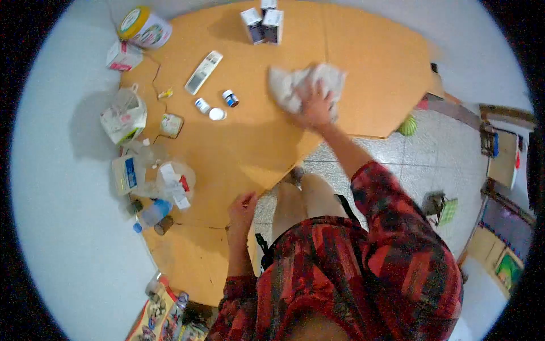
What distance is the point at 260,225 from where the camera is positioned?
1.373 metres

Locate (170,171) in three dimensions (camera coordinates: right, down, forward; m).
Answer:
(-0.322, -0.004, 0.460)

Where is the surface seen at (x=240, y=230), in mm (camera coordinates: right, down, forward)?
(-89, 145, 411)

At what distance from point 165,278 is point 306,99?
45.55 inches

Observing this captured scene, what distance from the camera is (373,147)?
119.0 centimetres

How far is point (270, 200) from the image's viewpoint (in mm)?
1338

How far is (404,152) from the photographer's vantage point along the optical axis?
3.896ft

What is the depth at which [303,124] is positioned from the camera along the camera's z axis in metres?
0.456

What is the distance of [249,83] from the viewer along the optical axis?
1.559ft

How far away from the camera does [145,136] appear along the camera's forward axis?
508 mm

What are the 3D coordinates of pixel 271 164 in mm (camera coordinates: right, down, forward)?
(-16, -26, 535)

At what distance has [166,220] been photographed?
57.1 centimetres

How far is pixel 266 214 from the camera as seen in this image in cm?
135.8
